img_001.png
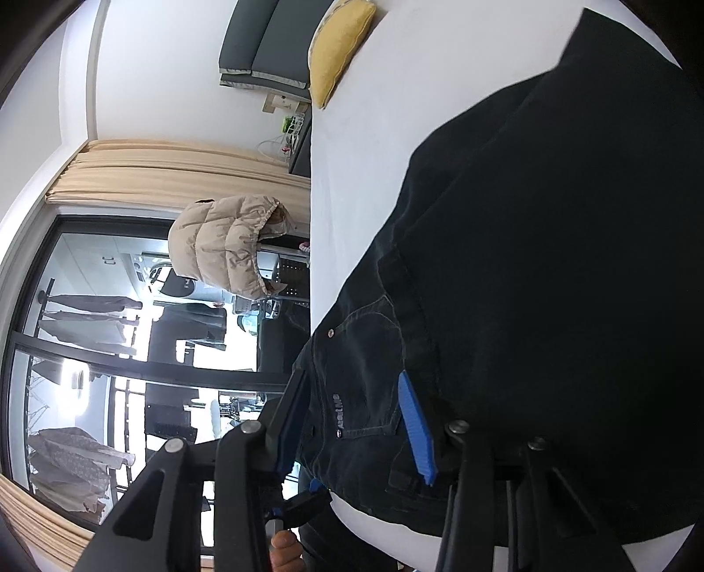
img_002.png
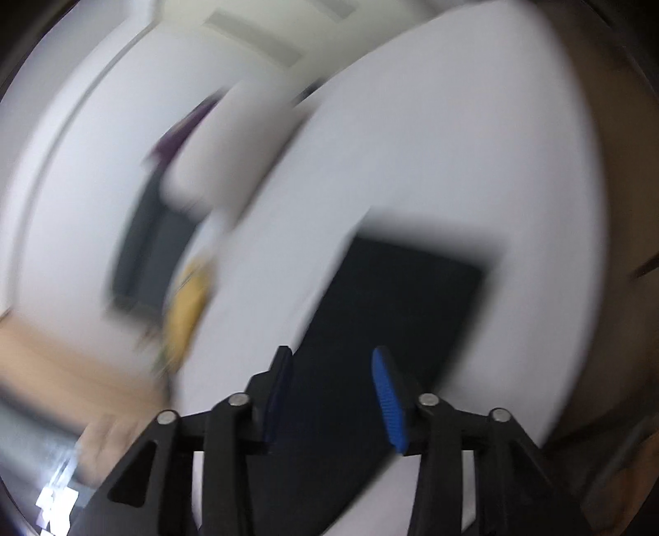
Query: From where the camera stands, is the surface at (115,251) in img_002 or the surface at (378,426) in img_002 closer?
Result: The surface at (378,426) in img_002
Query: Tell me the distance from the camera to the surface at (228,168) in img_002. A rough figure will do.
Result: 75 centimetres
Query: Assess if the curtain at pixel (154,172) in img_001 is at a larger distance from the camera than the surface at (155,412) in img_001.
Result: No
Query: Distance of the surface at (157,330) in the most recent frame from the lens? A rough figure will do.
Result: 162 centimetres
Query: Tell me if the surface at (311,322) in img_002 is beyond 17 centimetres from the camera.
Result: Yes
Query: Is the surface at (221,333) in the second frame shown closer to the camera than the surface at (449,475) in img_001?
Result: No
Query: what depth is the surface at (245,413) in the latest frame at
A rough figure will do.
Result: 7 centimetres
